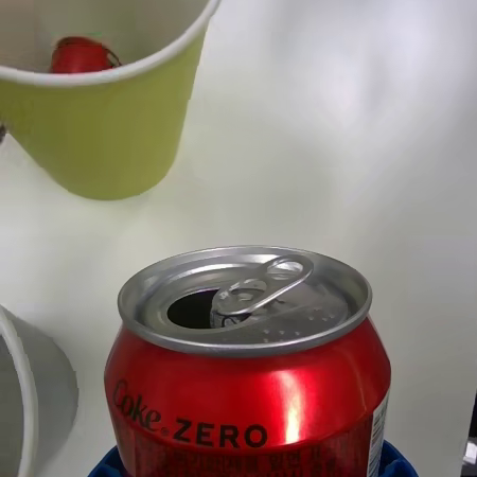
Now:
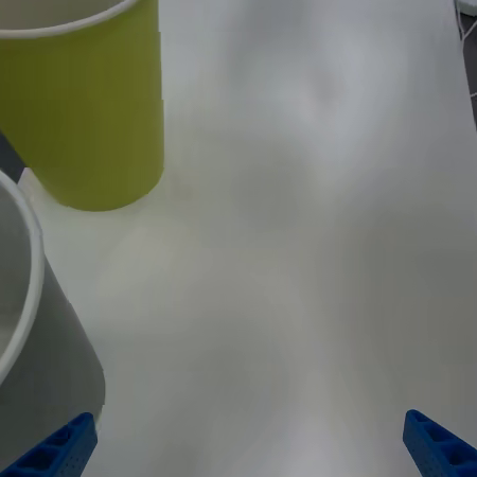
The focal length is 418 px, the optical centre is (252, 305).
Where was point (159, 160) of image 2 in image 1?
[175, 152]
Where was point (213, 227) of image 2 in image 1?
[220, 241]
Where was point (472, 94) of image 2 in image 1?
out of view
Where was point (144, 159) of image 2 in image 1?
[159, 158]
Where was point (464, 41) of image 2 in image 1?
out of view
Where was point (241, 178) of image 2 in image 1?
[260, 186]
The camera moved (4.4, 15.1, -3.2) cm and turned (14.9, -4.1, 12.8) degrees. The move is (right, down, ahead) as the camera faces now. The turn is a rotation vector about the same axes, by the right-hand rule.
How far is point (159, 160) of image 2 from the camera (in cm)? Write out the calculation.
Match in image 1: (175, 152)
Lens distortion: small
Without the rotation = (175, 152) rotated by (-14.9, 4.1, -12.8) degrees = (191, 283)
Shift in y = 283 − 160 = 123 px
Pixels from centre = 283 − 305 = -22 px
Depth = (focal length × move down − pixels from centre × move ahead) ÷ shift = (418 × 15.1 − (-22) × (-3.2)) ÷ 123 = (6311.8 − 70.4) ÷ 123 = 6241.4 ÷ 123 = 50.7 cm
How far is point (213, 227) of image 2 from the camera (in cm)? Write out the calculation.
Match in image 1: (220, 241)
Lens distortion: small
Without the rotation = (220, 241) rotated by (-14.9, 4.1, -12.8) degrees = (249, 355)
Shift in y = 355 − 227 = 128 px
Pixels from centre = 355 − 305 = 50 px
Depth = (focal length × move down − pixels from centre × move ahead) ÷ shift = (418 × 15.1 − 50 × (-3.2)) ÷ 128 = (6311.8 − (-160)) ÷ 128 = 6471.8 ÷ 128 = 50.6 cm
